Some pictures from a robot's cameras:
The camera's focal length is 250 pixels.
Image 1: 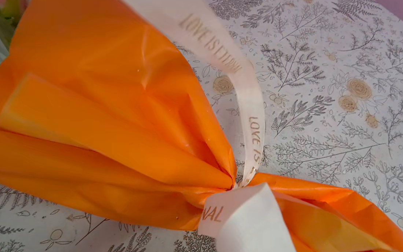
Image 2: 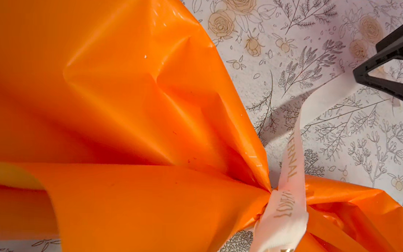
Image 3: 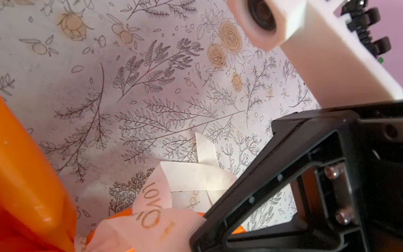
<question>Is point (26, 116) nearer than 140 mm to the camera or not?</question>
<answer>No.</answer>
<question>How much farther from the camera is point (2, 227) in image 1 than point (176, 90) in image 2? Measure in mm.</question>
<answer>62 mm.</answer>
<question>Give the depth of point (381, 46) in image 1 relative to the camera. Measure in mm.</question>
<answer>393 mm.</answer>
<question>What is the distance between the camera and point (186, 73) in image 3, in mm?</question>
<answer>266 mm.</answer>
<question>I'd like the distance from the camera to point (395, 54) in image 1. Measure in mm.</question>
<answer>384 mm.</answer>
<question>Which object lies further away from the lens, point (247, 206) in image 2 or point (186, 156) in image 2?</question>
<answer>Point (186, 156) in image 2.</answer>
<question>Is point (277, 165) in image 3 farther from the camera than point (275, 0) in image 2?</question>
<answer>No.</answer>
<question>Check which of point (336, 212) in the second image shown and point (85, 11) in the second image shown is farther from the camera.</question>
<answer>Point (336, 212) in the second image shown.</answer>
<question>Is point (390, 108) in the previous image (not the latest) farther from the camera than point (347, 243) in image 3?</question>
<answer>Yes.</answer>
